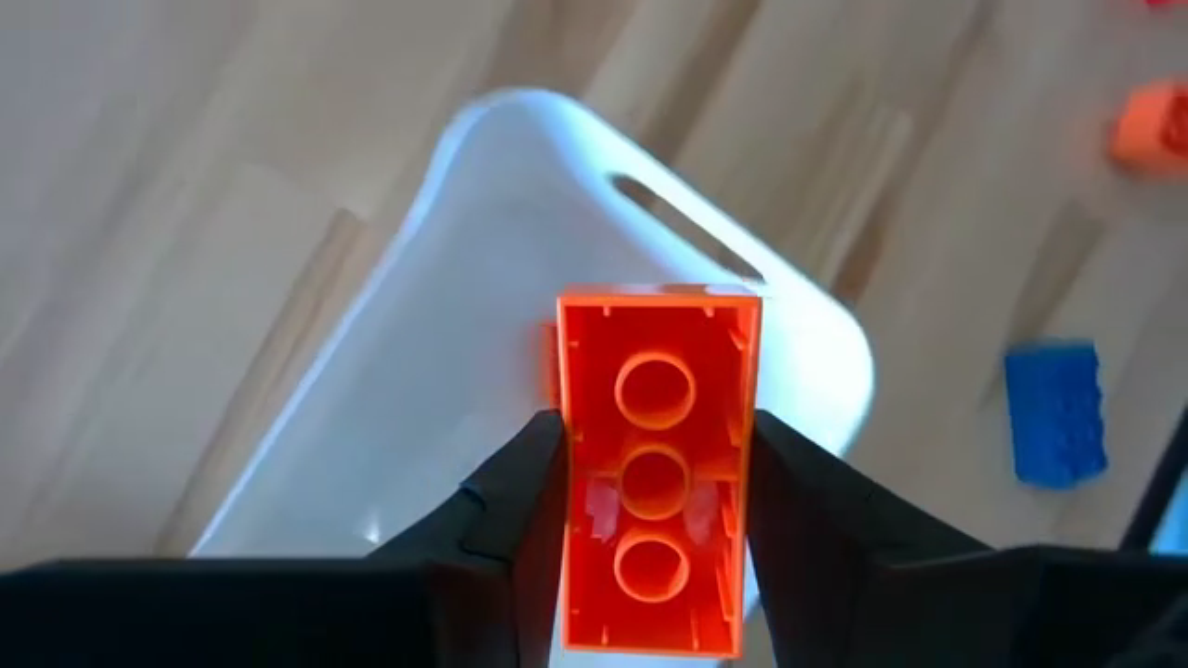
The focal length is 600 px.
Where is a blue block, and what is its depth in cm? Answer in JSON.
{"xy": [1053, 392], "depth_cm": 27.2}
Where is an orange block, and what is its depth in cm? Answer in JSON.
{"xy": [658, 344], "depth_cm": 9.7}
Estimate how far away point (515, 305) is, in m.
0.223
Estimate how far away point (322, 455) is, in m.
0.211
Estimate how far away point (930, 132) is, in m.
0.264
